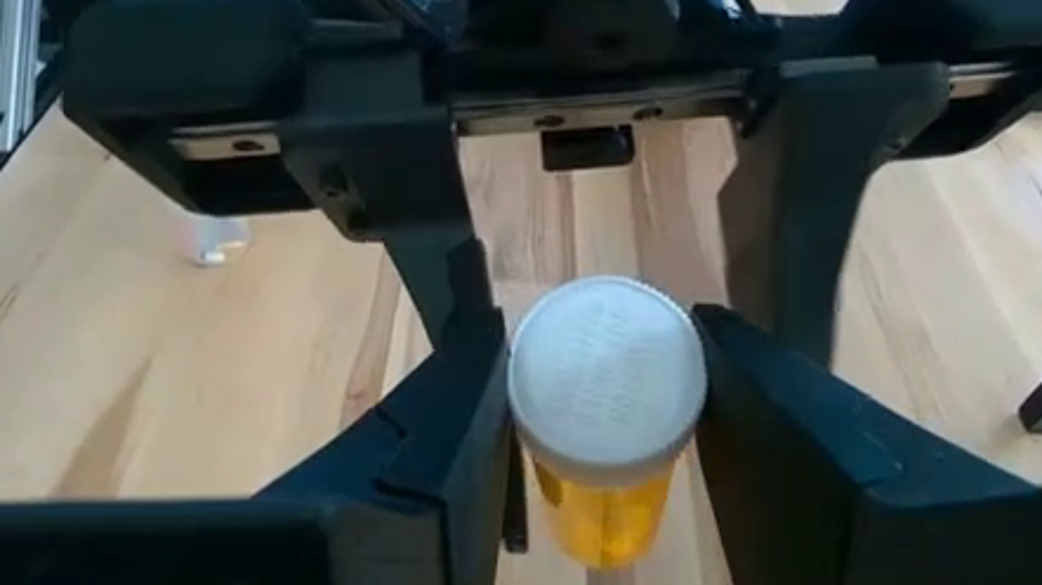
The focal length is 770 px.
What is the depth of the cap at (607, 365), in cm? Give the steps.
Real span ≈ 2.6 cm
Opposite edges: (607, 277), (607, 484)
Apparent span = 484 - 277 = 207 px
Distance from the camera = focal length × real span / apparent span = 770 × 2.6 / 207 = 9.7 cm
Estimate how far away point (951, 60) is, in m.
0.14
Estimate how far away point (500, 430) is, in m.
0.09
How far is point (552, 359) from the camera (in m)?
0.09
